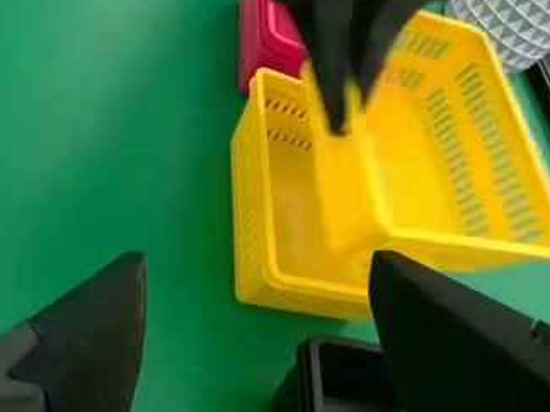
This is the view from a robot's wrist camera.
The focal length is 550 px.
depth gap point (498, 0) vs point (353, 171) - 35 cm
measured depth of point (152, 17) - 42 cm
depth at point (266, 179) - 31 cm
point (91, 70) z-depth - 36 cm
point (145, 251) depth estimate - 31 cm
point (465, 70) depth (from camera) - 37 cm
